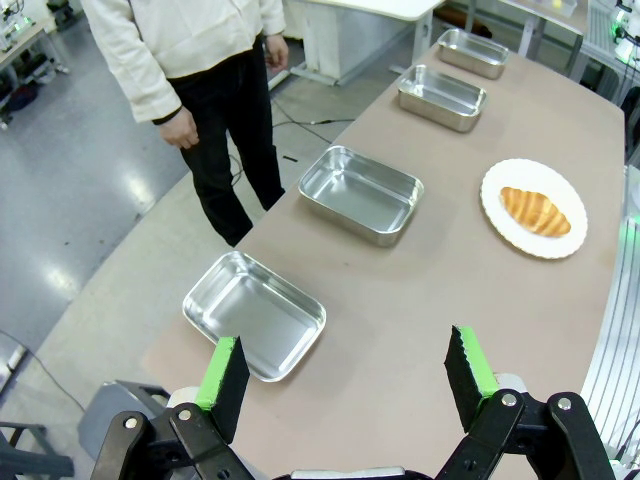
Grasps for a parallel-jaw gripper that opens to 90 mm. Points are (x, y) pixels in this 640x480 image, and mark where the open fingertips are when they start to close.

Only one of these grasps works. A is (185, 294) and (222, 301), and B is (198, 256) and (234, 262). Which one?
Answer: A

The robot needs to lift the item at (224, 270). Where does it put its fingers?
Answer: [[268, 294], [286, 275]]

